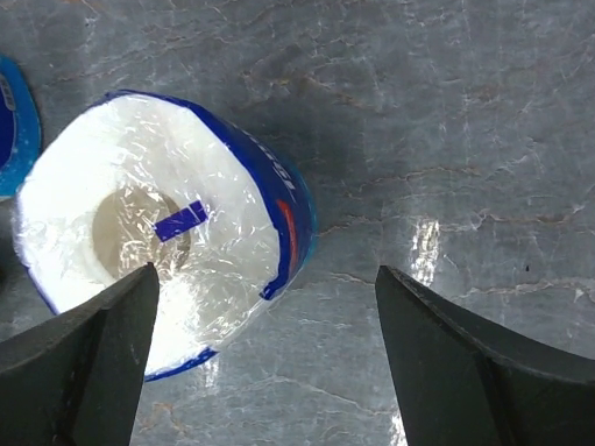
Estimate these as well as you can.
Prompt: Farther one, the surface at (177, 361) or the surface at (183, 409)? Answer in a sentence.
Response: Of the pair the surface at (177, 361) and the surface at (183, 409), the one farther out is the surface at (183, 409).

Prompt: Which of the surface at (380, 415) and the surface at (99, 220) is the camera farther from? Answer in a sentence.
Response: Of the surface at (380, 415) and the surface at (99, 220), the one sitting further away is the surface at (380, 415).

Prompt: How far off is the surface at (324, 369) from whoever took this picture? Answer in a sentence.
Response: Relative to the camera, the surface at (324, 369) sits at a depth of 27.4 cm.

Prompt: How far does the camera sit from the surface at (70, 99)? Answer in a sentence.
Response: The picture puts the surface at (70, 99) at a depth of 28.7 cm.

